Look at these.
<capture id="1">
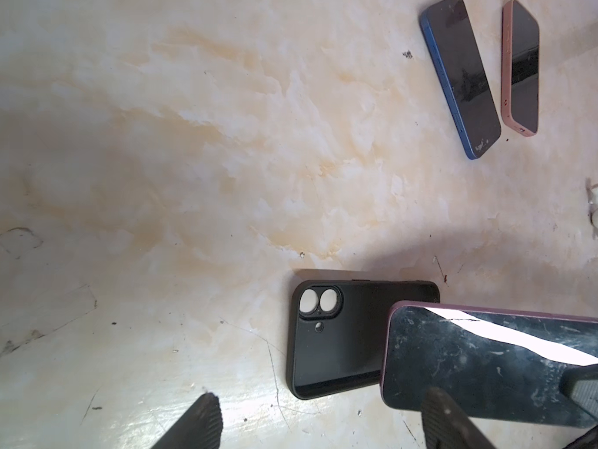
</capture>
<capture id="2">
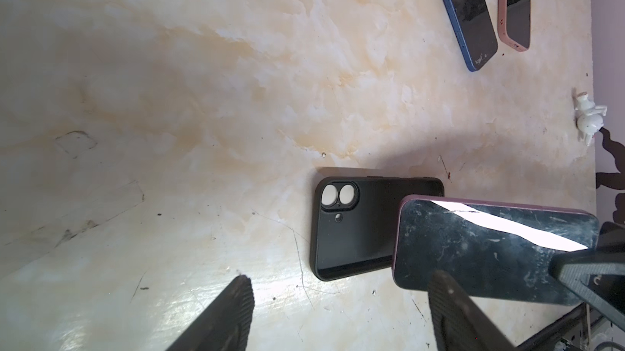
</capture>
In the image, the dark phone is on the right.
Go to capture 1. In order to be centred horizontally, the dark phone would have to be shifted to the left.
